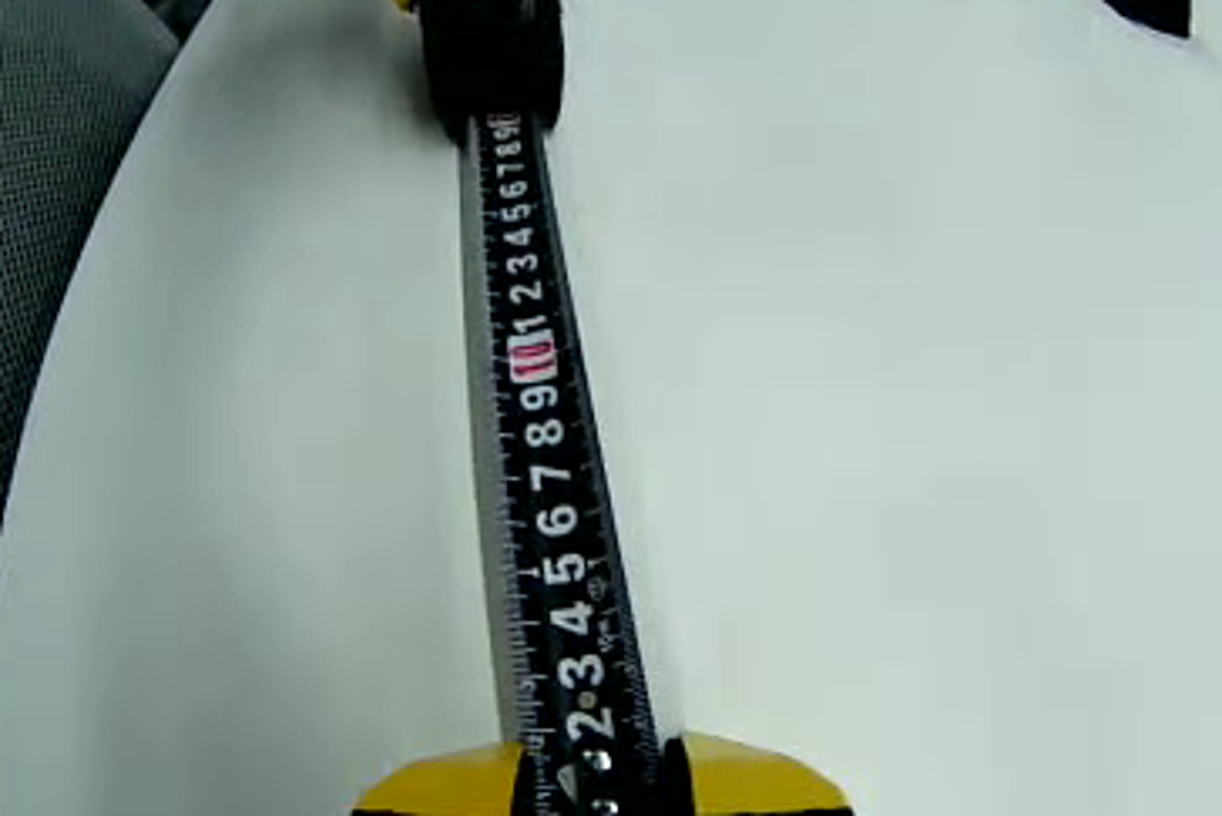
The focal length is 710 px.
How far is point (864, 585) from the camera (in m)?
0.142
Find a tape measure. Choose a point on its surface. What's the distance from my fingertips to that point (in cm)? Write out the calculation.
Where the fingertips would meet: pixel (601, 735), depth ≈ 12.5 cm
Tape measure: pixel (589, 730), depth ≈ 11.9 cm
Ahead = object depth - fingertip depth = 11.9 - 12.5 = -0.6 cm
Right of the fingertips ≈ -0.2 cm
Down from the fingertips ≈ -0.4 cm
Straight-line distance = sqrt(ahead^2 + right^2 + down^2) = sqrt((-0.6)^2 + (-0.2)^2 + (-0.4)^2) = 0.7 cm
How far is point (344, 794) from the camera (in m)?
0.123
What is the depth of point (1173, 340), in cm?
17.5
